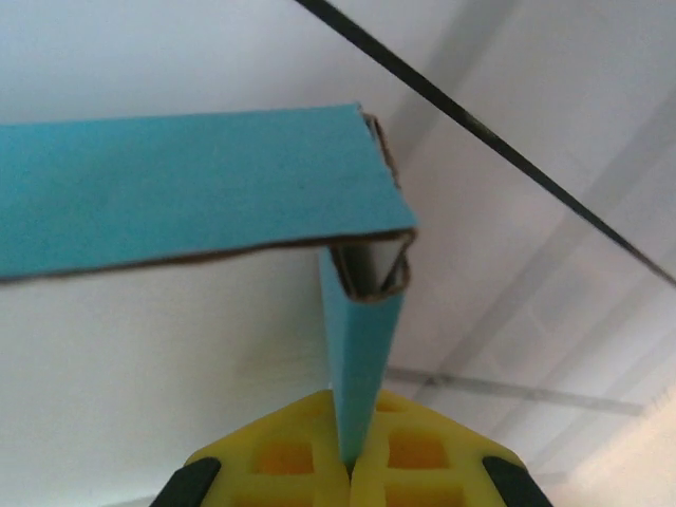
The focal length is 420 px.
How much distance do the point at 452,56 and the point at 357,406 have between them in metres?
0.095

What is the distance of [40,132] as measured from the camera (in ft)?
0.280

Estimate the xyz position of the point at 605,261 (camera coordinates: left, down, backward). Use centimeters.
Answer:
(-13.1, 0.2, -20.2)

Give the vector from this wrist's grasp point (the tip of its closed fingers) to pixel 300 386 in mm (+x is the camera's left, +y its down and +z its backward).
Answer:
(17, 17, -75)

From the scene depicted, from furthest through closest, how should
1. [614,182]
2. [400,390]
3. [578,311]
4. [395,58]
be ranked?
[578,311], [400,390], [614,182], [395,58]

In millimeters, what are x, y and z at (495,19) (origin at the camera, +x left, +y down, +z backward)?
(-42, -63, -110)

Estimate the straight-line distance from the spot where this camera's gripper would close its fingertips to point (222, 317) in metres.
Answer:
0.058

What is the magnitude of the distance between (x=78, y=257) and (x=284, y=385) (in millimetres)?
104

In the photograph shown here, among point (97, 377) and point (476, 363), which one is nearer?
point (97, 377)

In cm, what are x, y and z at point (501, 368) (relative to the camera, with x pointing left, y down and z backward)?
(-8.9, 6.0, -22.5)

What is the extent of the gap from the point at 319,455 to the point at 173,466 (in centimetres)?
13.3

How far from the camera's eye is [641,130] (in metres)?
0.157

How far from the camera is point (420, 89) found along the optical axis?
0.372 ft

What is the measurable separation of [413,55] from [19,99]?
0.089 meters

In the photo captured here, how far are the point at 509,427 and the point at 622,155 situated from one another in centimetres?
19.5

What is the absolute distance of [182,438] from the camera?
0.160 meters

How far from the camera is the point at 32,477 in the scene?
14.2cm

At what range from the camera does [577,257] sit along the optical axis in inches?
7.51

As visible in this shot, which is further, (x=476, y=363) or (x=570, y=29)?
(x=476, y=363)

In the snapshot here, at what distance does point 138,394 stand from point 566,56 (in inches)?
6.81

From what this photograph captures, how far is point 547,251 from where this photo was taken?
180mm

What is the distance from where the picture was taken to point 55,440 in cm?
13.6

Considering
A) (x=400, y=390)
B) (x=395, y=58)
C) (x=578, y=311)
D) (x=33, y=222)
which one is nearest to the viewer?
(x=33, y=222)

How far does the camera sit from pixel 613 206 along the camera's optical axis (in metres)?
0.179

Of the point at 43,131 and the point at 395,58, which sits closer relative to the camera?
the point at 43,131

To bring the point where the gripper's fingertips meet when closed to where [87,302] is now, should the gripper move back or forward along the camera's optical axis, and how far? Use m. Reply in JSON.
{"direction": "forward", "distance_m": 0.019}

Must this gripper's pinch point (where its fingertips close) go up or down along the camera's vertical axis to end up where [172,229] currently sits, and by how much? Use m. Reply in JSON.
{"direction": "up", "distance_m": 0.040}
